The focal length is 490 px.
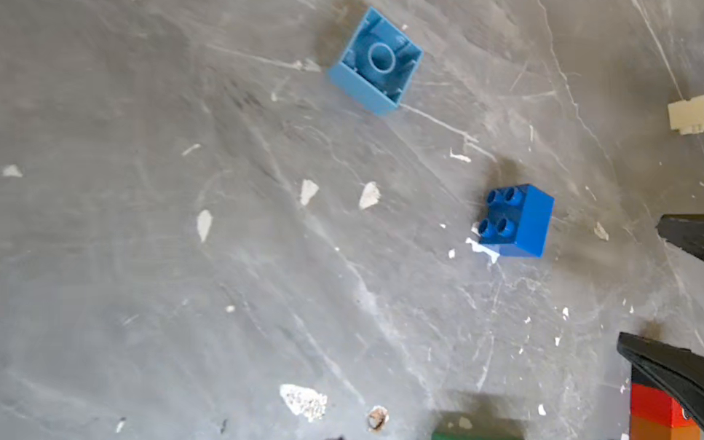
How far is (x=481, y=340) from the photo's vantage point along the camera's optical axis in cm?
25.9

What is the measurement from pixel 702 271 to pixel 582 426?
16.7 centimetres

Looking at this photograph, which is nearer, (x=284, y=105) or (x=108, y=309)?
(x=108, y=309)

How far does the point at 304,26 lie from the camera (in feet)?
0.757

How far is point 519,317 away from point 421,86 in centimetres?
13.4

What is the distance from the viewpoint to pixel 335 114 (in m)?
0.235

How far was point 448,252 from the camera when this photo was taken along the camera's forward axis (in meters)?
0.254

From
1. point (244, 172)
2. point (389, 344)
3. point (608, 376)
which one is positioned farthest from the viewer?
point (608, 376)

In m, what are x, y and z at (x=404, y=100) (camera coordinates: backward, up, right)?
(-0.248, 0.057, 0.028)

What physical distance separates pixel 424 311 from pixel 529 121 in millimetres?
126

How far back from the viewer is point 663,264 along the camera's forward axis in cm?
32.2

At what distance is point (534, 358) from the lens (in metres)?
0.272

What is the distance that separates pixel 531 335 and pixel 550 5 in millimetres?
196

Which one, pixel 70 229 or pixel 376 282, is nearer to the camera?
pixel 70 229

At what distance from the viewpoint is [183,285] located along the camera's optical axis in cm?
20.9

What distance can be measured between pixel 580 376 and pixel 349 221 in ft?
0.578

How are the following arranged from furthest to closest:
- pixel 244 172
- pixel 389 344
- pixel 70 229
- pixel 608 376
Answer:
1. pixel 608 376
2. pixel 389 344
3. pixel 244 172
4. pixel 70 229

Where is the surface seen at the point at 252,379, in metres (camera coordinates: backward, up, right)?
(-0.216, -0.060, -0.037)

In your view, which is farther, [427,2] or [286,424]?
[427,2]

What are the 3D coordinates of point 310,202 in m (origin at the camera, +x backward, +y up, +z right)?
(-0.228, 0.008, -0.016)

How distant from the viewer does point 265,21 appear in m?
0.224

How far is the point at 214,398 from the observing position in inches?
8.31

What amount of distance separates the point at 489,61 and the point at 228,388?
0.203 m
